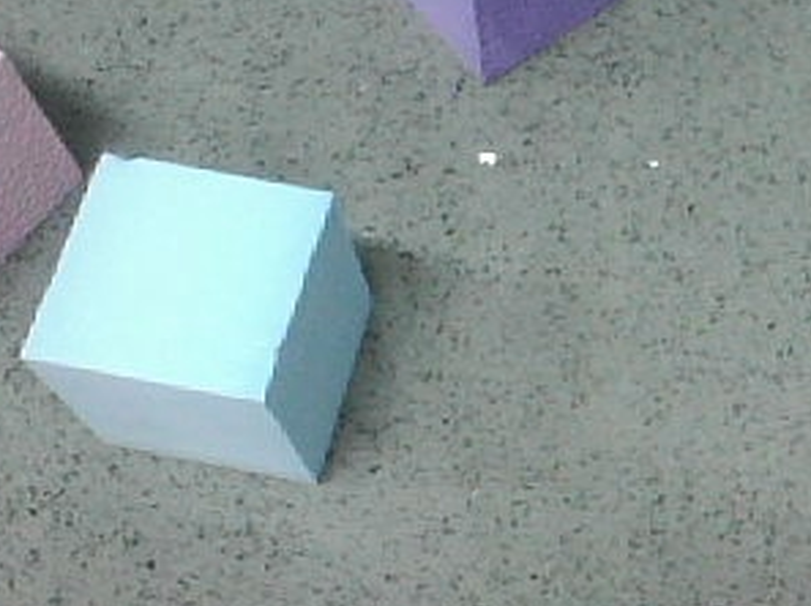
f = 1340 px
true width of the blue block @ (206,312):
82 millimetres.
